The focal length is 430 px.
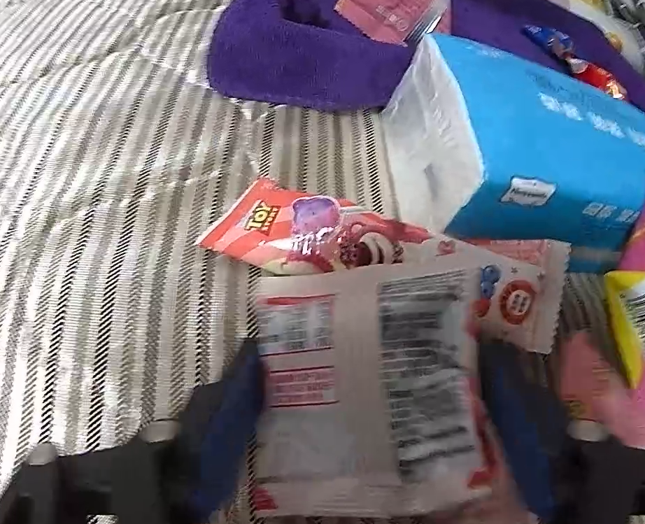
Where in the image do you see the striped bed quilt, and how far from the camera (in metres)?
(29, 185), 0.140 metres

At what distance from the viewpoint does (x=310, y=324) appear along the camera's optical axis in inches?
4.47

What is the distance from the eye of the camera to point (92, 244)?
0.135 meters

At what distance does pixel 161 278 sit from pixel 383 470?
0.294 feet

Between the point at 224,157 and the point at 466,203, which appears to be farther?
the point at 224,157

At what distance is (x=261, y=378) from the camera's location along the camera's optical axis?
111 mm

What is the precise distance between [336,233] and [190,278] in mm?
50

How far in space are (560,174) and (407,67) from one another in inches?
3.58

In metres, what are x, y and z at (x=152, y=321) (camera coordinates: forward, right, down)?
(0.127, -0.053, 0.019)

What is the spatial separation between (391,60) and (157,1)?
0.163 meters

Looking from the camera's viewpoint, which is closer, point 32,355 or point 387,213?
point 32,355

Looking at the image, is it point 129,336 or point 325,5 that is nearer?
point 129,336

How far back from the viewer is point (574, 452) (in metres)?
0.066

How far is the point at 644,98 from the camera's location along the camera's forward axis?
0.907ft

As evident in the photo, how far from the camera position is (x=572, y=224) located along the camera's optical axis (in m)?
0.138

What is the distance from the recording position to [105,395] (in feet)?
0.367

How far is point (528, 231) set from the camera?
14.0cm

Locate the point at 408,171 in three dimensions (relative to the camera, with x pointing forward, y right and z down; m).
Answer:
(0.167, 0.034, -0.036)

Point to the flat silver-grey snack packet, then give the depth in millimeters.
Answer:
(372, 394), 107 millimeters
